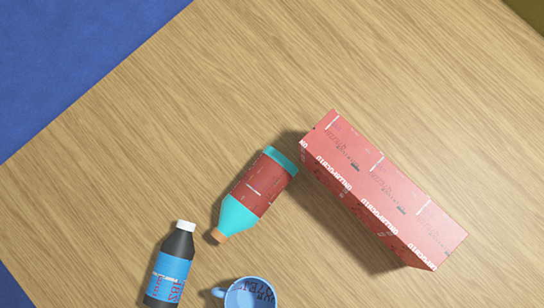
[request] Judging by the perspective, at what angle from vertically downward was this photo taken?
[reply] 11°
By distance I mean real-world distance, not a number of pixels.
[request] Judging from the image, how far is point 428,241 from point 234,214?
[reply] 29 centimetres
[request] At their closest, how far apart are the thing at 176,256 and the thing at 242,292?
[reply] 5 centimetres
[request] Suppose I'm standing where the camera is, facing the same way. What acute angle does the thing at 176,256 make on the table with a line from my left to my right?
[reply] 73°
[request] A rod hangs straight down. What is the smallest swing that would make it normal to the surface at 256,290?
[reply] 0°
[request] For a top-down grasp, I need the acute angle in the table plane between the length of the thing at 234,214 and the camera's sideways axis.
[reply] 51°
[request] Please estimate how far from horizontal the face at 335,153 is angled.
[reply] 0°
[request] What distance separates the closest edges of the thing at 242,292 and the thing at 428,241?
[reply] 17 centimetres
